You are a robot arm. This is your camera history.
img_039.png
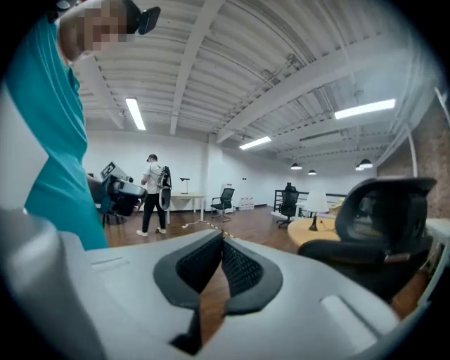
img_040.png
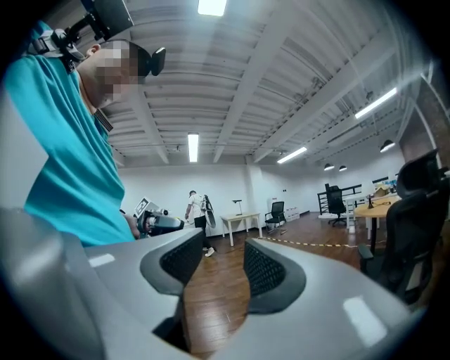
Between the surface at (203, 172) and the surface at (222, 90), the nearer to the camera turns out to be the surface at (222, 90).
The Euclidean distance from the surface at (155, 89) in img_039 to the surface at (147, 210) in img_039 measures 2.6 meters.
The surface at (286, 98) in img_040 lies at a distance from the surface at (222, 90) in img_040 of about 1.5 meters.
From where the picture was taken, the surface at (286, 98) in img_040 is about 1.9 meters away.
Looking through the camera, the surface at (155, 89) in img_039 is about 1.7 meters away.
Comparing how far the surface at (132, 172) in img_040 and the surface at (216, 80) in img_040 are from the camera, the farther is the surface at (132, 172) in img_040.
